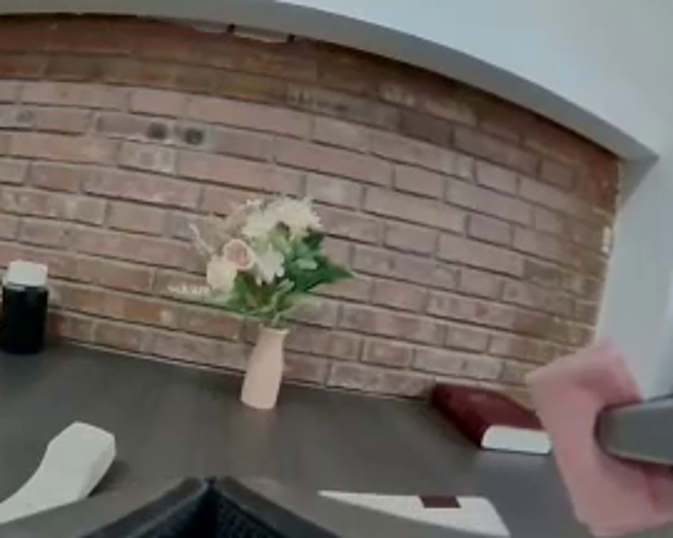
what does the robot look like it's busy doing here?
it seems to be handling a soft-looking pink piece above the dark table, maybe to move it or wipe with it.

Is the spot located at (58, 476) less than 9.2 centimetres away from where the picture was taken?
nope

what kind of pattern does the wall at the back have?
it has rows of reddish-brown bricks with lines of mortar between them.

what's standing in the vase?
a bunch of pale flowers with green leaves

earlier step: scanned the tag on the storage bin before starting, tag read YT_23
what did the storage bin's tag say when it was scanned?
the tag read YT_23.

